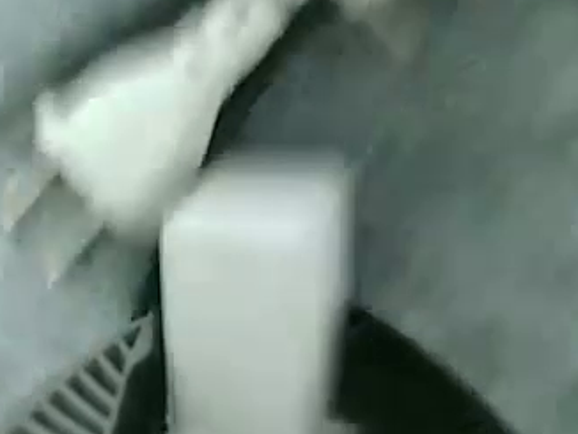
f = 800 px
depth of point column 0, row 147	12.3 cm
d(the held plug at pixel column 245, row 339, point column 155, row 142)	3.1 cm
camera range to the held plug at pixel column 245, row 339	11.0 cm
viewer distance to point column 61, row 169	12.5 cm
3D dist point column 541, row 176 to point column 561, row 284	1.9 cm
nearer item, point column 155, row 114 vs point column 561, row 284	Point column 155, row 114
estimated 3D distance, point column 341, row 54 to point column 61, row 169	4.8 cm
